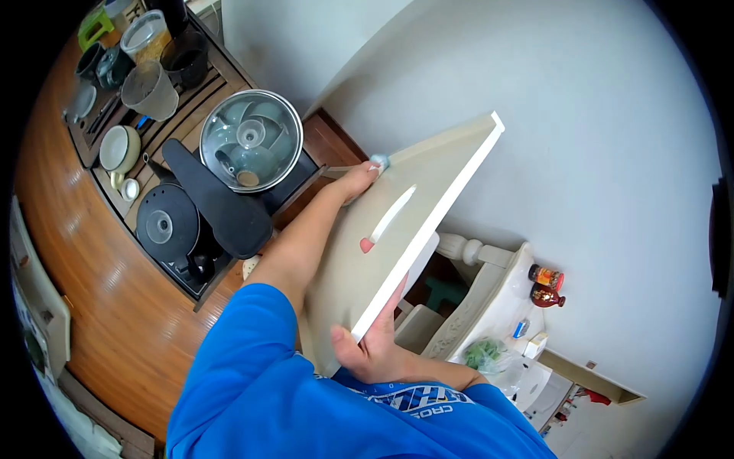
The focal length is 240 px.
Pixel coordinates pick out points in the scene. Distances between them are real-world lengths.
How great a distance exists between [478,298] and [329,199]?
1.982 feet

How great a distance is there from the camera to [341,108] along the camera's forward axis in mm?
871

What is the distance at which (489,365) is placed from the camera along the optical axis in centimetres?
55.2

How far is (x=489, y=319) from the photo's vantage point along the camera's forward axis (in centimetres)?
65.4

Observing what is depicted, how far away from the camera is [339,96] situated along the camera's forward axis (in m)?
0.796

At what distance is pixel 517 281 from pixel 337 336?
74.3 centimetres

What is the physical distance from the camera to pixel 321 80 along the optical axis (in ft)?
1.621

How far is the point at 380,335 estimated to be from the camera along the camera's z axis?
0.658ft

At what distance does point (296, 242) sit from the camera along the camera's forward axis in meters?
0.275

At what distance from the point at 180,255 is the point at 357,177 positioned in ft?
1.060

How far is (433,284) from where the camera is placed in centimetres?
154.8

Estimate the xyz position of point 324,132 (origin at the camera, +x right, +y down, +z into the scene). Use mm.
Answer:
(-222, -503, 1043)

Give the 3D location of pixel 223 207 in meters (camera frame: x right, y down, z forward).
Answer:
(-0.149, -0.030, 0.205)

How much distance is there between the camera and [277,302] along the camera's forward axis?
0.211 metres

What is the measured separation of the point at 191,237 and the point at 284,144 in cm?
19.5

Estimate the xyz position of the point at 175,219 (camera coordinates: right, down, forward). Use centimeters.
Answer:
(-25.0, -2.3, 22.4)
